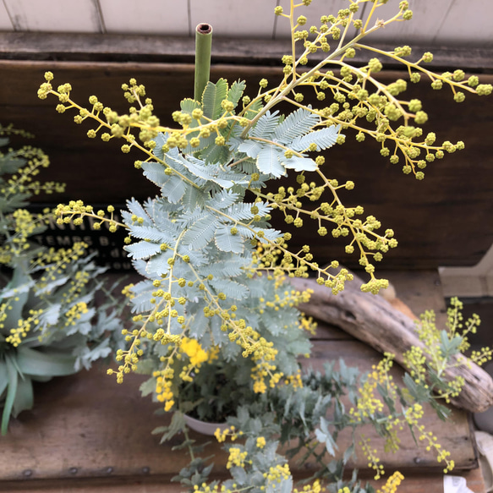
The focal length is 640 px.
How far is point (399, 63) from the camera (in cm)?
54.6
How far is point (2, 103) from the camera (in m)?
0.572
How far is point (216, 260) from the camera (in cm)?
45.0
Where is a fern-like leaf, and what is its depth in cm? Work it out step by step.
Location: (316, 139)
Opposite edges: (289, 146), (338, 132)
Span in pixels = sqrt((338 - 289)^2 + (146 - 132)^2) = 51 px
Real span ≈ 3.1 cm
Depth = focal length * real span / span in pixels = 640 * 3.1 / 51 = 38.9 cm
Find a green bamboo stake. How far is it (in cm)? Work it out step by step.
Location: (202, 58)
Opposite edges: (199, 101), (205, 23)
Span in pixels = sqrt((205 - 199)^2 + (101 - 23)^2) = 78 px
Real span ≈ 4.7 cm
Depth = focal length * real span / span in pixels = 640 * 4.7 / 78 = 38.6 cm
